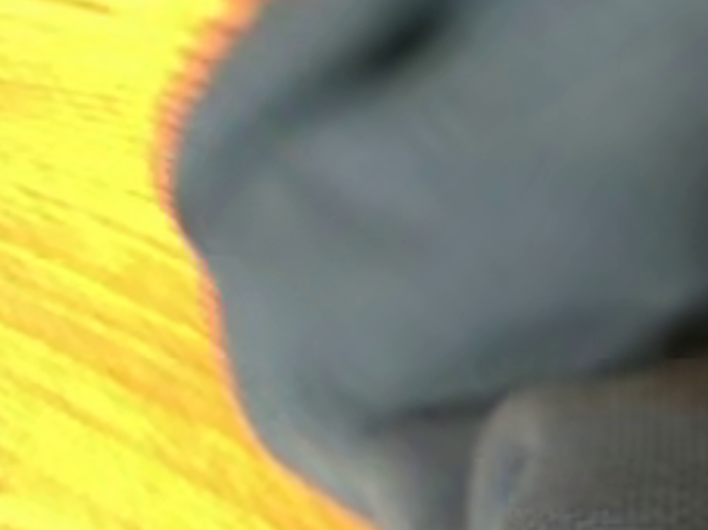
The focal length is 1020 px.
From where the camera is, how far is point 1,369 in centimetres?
30.7

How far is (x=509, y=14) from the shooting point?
0.503 feet

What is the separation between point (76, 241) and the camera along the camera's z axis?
276 mm

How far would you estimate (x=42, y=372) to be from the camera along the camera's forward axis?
29.3 cm

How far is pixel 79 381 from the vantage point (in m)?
0.282

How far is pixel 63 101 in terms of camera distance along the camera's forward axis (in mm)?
272
